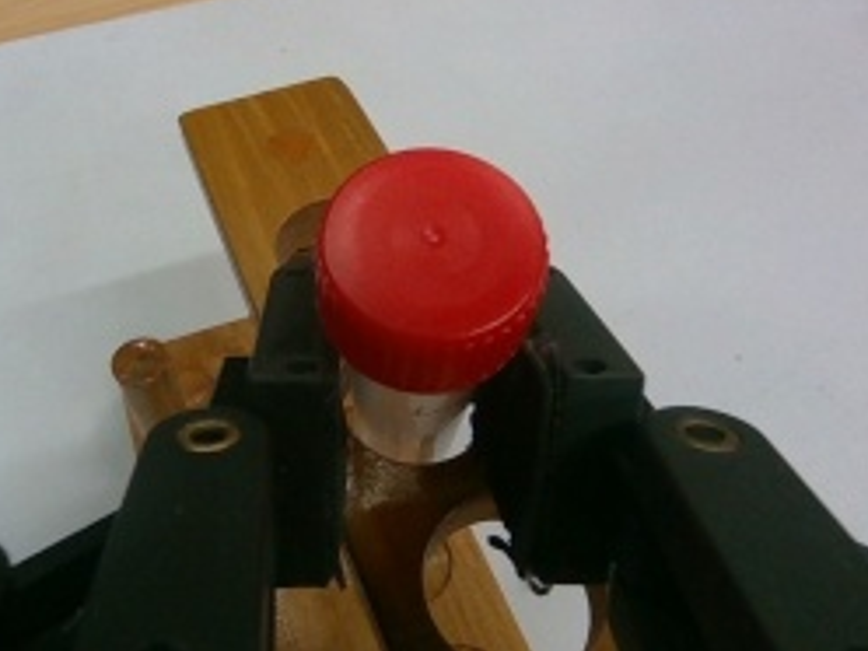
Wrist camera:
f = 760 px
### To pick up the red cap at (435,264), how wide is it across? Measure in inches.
~0.7 inches

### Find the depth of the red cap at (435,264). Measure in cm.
~5.9 centimetres

